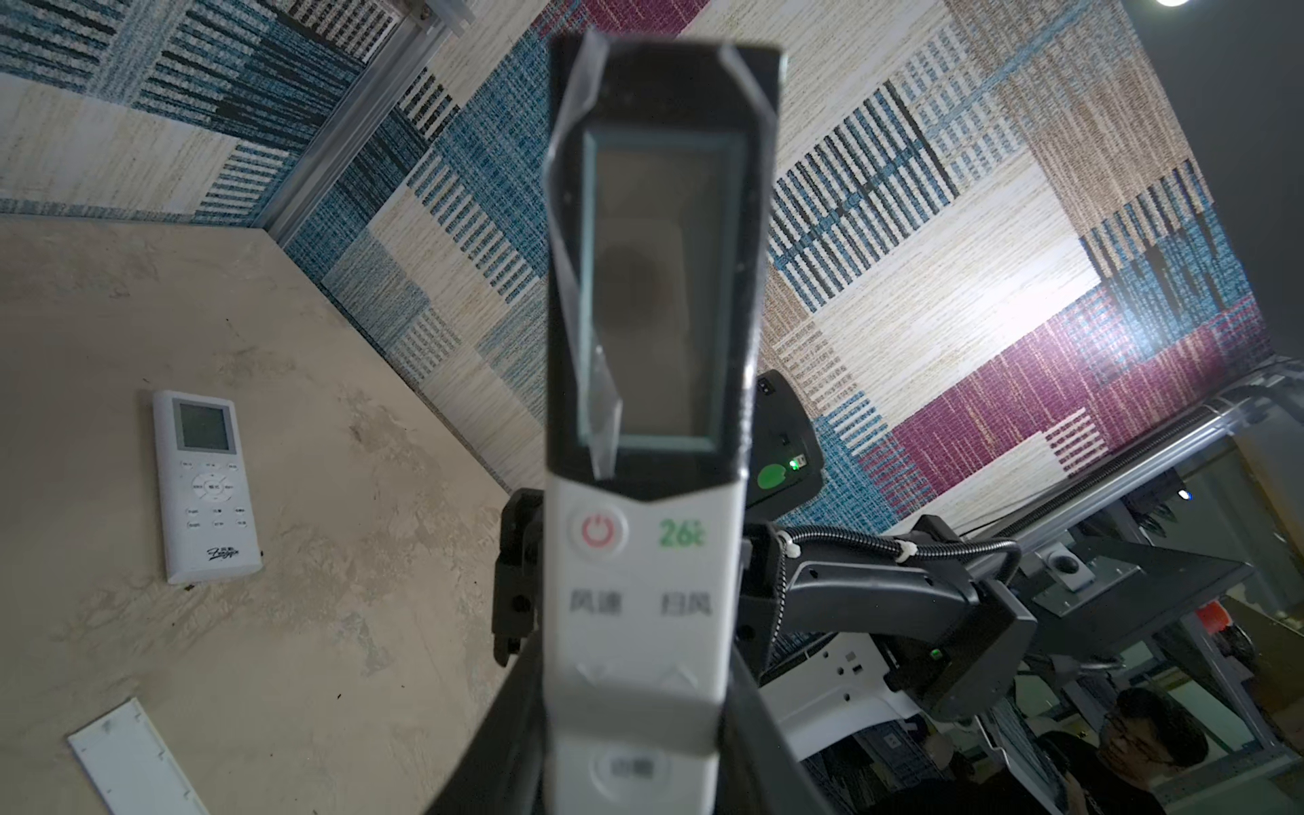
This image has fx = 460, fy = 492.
**Next: overall length of the white remote control seen at (210,536).**
Approx. 15.6 cm.

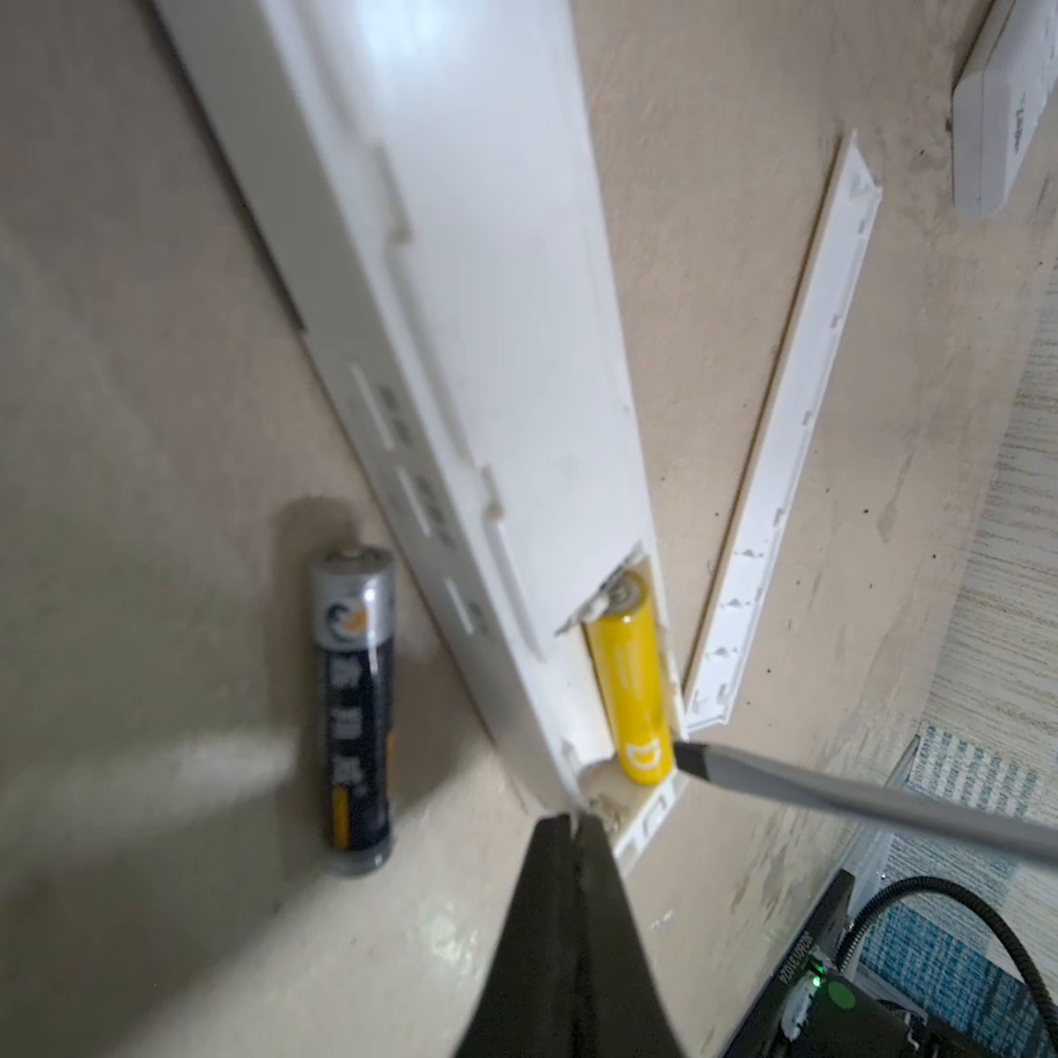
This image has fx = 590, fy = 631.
**Next: overall length of the dark battery seen at (351,578).**
Approx. 4.3 cm.

